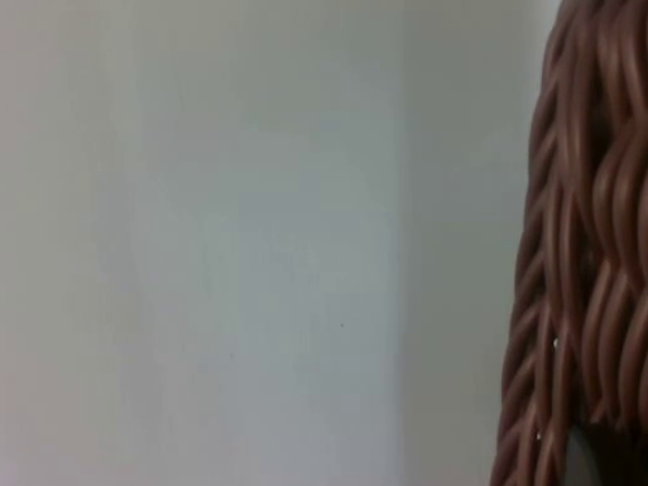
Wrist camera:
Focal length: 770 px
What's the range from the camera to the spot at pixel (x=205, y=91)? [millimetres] 243 mm.
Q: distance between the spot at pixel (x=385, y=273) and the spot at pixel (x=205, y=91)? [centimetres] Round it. That's roughly 9 cm.
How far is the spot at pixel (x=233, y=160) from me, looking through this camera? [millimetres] Somewhere near 251 mm.
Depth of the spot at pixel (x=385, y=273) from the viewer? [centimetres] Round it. About 29 cm.
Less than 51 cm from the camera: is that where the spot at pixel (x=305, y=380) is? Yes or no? Yes.
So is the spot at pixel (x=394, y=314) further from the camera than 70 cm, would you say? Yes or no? No.
